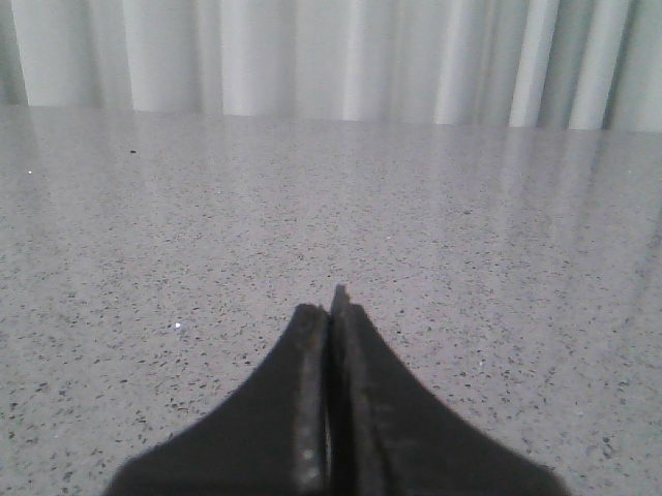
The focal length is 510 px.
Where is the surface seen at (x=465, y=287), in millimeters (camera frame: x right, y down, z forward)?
(81, 38, 306)

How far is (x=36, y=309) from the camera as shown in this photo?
10.75 inches

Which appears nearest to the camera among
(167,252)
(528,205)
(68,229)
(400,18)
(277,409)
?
(277,409)

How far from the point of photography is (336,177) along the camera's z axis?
49.3 centimetres

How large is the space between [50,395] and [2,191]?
287 millimetres

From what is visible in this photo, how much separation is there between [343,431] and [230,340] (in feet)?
0.576

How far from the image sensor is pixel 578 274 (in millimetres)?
325

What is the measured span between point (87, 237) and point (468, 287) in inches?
10.19

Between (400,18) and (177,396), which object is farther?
(400,18)

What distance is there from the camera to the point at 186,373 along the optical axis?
0.755 feet

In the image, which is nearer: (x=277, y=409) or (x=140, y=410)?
(x=277, y=409)

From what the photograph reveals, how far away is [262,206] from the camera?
41.9 cm

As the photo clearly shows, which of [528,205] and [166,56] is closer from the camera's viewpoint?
[528,205]

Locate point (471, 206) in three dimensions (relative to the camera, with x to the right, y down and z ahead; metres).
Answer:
(0.119, -0.016, 0.432)

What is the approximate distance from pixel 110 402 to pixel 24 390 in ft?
0.130

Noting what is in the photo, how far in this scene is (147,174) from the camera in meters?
0.487

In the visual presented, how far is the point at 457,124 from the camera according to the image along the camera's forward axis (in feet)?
2.400

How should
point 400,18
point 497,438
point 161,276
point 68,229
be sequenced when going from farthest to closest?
1. point 400,18
2. point 68,229
3. point 161,276
4. point 497,438

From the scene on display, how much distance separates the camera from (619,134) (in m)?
0.691

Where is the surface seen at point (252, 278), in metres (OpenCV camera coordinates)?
(-0.048, 0.033, 0.309)

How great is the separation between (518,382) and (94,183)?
38.9cm

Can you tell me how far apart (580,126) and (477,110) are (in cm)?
14.5

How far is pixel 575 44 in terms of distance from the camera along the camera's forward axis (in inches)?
27.34
